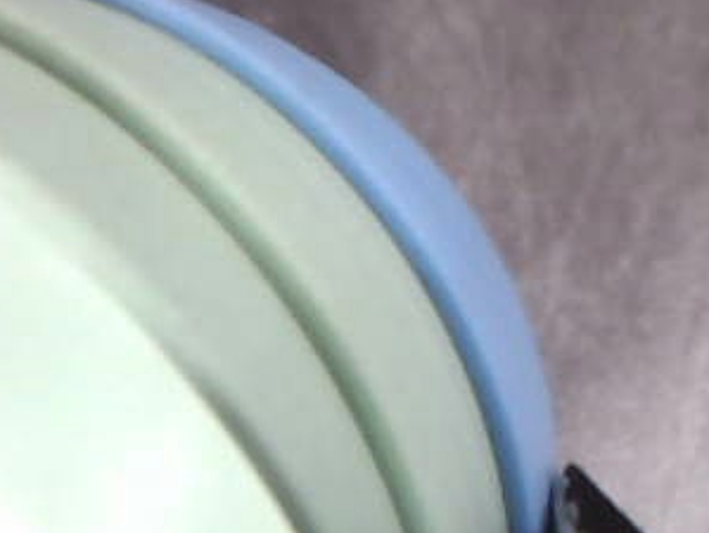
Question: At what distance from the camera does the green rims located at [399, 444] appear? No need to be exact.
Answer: 4 inches

